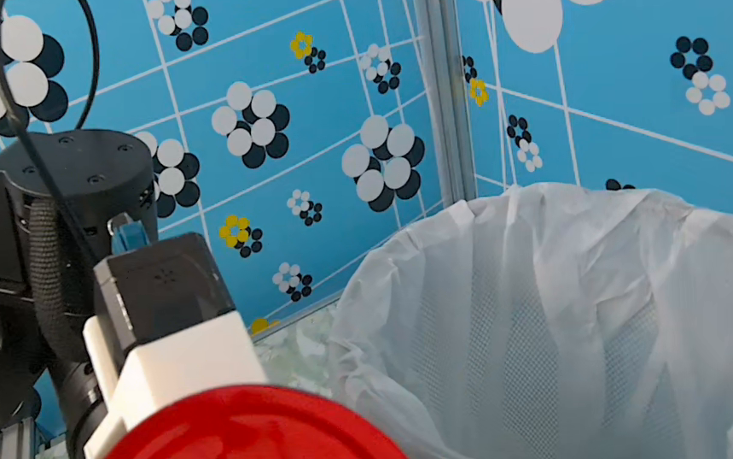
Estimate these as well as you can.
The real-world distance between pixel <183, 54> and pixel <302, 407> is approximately 0.660 m.
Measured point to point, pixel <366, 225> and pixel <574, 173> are 0.280 m apart.
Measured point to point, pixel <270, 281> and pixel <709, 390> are 0.562 m apart.
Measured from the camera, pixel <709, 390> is 0.392 m away.
